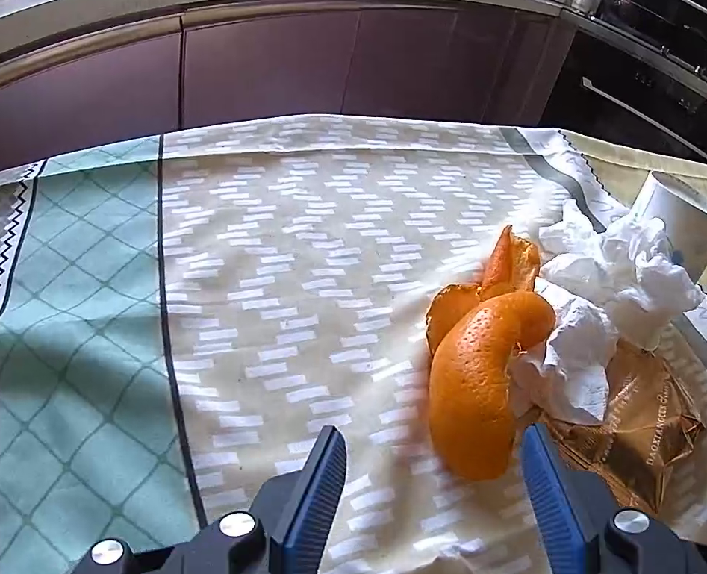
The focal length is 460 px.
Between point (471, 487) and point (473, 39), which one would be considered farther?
point (473, 39)

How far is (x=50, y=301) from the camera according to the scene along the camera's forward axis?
0.587 ft

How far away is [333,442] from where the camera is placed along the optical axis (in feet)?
0.37

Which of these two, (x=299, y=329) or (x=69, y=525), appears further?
(x=299, y=329)

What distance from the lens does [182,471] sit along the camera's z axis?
0.456 feet

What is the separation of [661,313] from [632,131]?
1.53 m

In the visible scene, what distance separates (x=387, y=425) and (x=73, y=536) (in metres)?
0.12

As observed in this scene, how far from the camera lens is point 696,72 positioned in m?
1.11

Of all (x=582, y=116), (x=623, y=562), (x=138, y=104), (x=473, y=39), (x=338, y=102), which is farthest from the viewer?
(x=582, y=116)

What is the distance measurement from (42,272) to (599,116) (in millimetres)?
1673

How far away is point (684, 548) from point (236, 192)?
0.26 meters

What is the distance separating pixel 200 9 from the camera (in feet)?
1.61

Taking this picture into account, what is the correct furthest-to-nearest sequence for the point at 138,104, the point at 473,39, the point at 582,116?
the point at 582,116 → the point at 473,39 → the point at 138,104

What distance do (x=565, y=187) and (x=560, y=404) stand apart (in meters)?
0.22

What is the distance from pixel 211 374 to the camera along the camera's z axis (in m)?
0.17

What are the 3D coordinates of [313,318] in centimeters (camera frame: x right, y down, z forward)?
(-1.7, 1.3, 19.8)

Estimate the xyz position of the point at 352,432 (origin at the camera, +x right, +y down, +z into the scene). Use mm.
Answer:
(-1, 52, 159)

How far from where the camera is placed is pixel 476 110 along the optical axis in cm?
129.1

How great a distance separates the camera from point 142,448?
0.466 feet

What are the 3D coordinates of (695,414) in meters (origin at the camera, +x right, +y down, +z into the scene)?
(0.147, 0.055, 0.154)

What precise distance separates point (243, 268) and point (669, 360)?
0.765ft

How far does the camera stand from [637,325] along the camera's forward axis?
0.19m

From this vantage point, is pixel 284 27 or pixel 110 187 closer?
pixel 110 187
